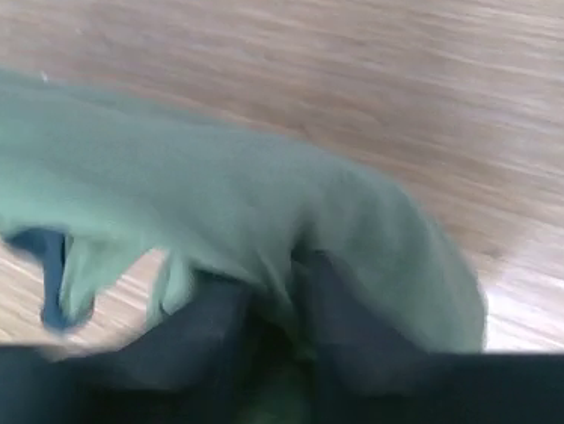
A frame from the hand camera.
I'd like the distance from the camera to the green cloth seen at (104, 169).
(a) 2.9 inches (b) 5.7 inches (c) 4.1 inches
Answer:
(b) 5.7 inches
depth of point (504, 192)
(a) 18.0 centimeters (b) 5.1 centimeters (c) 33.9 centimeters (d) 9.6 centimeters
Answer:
(c) 33.9 centimeters
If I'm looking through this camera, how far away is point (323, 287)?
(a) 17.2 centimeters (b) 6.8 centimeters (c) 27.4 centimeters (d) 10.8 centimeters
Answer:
(d) 10.8 centimeters
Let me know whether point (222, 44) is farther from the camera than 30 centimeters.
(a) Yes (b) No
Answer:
(a) Yes
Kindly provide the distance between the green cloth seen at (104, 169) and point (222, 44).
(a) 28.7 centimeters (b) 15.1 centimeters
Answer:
(a) 28.7 centimeters
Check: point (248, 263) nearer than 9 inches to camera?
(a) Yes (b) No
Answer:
(a) Yes
